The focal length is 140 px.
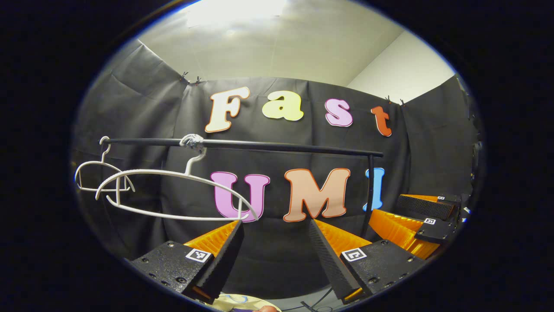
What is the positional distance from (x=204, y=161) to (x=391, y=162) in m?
1.002

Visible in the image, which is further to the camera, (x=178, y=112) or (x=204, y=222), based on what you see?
(x=178, y=112)

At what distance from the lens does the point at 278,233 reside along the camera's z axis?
537mm

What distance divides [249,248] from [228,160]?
0.467m

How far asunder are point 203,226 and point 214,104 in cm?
77.0

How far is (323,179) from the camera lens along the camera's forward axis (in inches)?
22.82

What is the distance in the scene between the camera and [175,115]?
73.9 cm

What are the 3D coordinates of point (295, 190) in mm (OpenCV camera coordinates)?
(82, 153, 558)

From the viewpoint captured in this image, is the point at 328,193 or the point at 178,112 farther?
the point at 178,112

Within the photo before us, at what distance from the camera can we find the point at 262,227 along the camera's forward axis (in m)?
0.535

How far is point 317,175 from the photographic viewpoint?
1.907 feet

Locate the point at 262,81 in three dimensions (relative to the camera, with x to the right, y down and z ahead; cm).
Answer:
(-8.7, -55.7, 75.9)

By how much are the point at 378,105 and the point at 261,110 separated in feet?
2.602

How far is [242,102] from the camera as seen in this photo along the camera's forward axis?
2.356 feet

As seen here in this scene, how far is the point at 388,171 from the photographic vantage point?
59.1 centimetres

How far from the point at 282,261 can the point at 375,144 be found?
87.8 centimetres

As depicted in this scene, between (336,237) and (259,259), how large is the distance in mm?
619

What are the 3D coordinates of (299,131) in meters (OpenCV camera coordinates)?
(0.114, -0.147, 0.659)

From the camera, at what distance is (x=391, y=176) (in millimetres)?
579

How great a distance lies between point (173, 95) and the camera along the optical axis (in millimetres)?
670

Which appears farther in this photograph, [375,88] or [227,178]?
[375,88]
